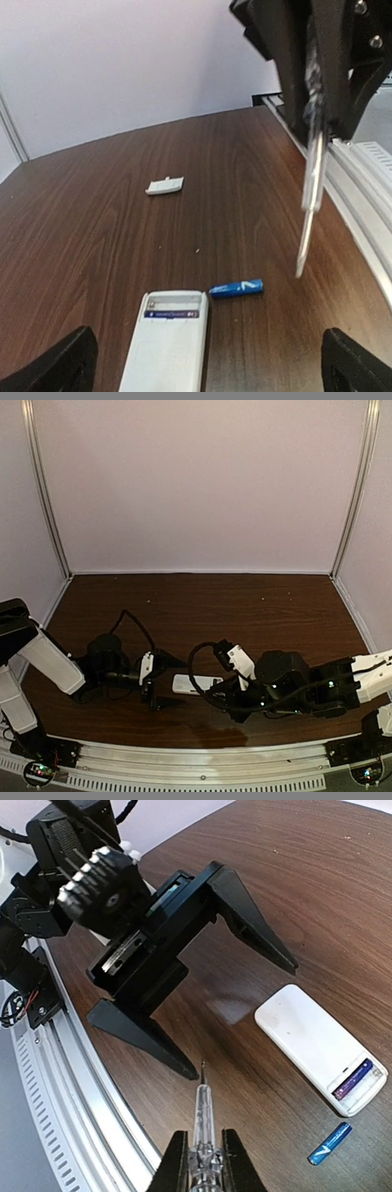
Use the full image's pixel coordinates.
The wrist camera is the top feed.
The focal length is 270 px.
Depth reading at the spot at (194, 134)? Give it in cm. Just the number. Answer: 53.7
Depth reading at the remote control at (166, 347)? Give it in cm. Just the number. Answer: 17.0
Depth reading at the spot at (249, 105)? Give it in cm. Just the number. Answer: 65.8
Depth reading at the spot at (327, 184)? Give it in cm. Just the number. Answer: 31.0
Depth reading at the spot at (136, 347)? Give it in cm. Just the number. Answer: 17.4
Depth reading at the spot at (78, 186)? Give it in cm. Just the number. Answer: 46.0
